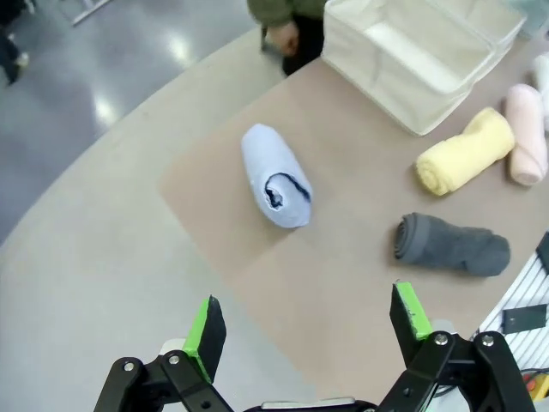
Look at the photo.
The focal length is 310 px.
**Question:** Which one's nearer, point 276,175 or point 135,17?
(A) point 135,17 (B) point 276,175
**Answer:** B

**Question:** depth from camera for point 298,382
(A) 1.88 m (B) 1.22 m
**Answer:** B

**Question:** What is the distance between the camera and point 245,23?
(A) 4.70 m (B) 1.80 m (C) 2.90 m (D) 1.11 m
**Answer:** B

**Question:** Point 90,366 — depth?
(A) 1.30 m (B) 0.68 m
**Answer:** A

